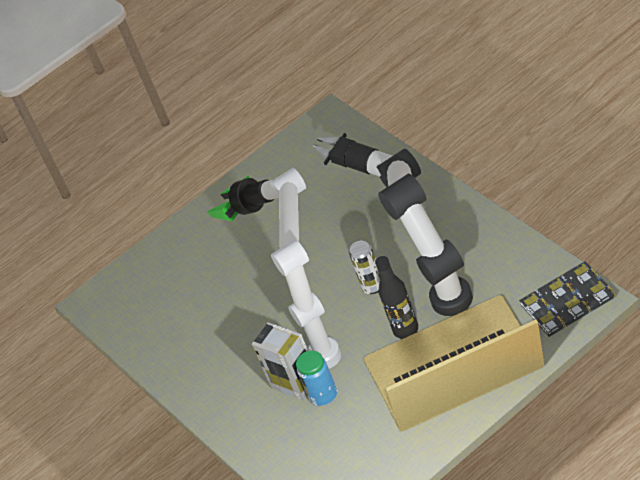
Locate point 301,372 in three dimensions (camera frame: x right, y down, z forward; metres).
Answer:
(-0.040, 0.284, 4.301)

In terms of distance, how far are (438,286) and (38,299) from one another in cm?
171.3

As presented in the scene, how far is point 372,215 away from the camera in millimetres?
4725

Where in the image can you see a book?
(567, 298)

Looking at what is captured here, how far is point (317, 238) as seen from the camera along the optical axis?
15.486ft

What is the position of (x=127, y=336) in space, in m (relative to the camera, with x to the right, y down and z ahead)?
(-0.448, 0.225, 4.666)

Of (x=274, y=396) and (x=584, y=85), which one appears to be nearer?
(x=274, y=396)

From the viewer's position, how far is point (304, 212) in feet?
15.71

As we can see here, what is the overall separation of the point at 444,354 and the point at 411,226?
11.39 inches

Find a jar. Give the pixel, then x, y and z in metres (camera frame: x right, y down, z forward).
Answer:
[316, 378], at (-0.008, 0.297, 4.304)

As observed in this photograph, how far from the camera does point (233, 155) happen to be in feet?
19.51

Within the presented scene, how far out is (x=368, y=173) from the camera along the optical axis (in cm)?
467.8

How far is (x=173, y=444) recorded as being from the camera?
5.26 m

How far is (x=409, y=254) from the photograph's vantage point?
4.61 m

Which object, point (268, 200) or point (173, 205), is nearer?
point (268, 200)

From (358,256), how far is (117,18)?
162.5 centimetres

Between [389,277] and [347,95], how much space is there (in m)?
1.75

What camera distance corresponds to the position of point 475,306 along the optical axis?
14.566 ft

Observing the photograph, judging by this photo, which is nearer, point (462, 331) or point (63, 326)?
point (462, 331)
